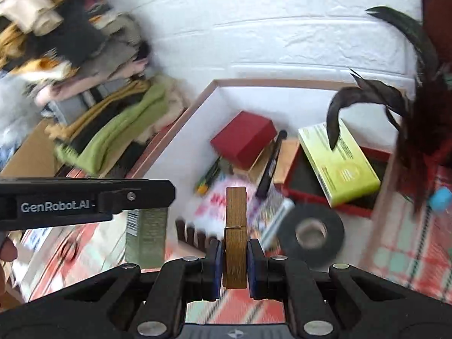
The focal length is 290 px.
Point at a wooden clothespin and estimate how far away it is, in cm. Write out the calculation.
Pixel: (235, 236)
Edge pixels: (224, 237), (248, 237)
Apparent size = 248 - 224 = 24 px
True size ≈ 1.2 cm
Distance = focal length × true size / apparent size = 290 × 1.2 / 24 = 14.5 cm
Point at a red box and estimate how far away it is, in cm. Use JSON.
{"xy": [242, 136], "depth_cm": 42.6}
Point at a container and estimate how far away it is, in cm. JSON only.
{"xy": [247, 92], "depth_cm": 43.6}
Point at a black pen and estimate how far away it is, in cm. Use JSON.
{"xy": [272, 164], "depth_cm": 41.7}
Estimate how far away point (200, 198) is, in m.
0.459
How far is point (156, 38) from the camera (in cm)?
50.0
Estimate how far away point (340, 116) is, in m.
0.375
